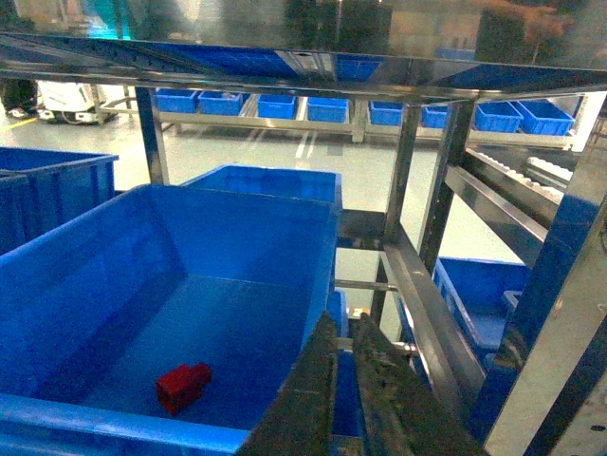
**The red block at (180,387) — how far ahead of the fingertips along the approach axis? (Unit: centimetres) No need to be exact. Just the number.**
19

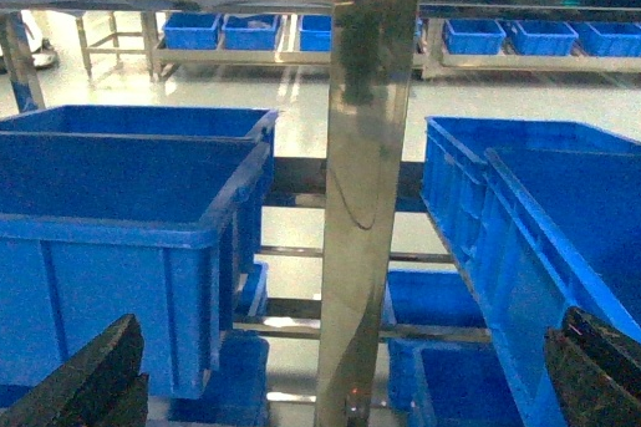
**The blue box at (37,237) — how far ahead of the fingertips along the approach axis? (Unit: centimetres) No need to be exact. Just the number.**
25

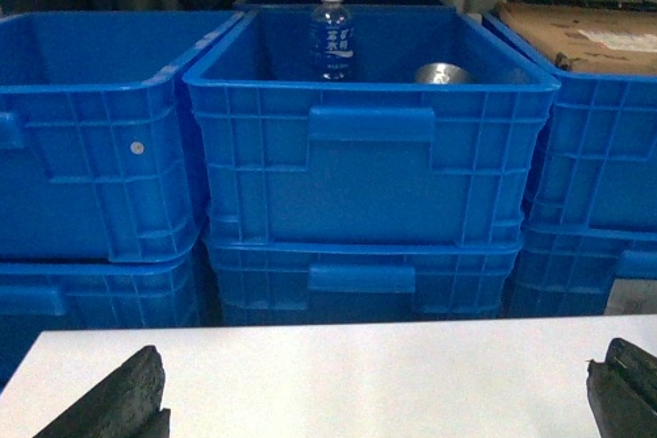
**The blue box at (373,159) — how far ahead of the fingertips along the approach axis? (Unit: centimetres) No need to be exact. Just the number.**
36

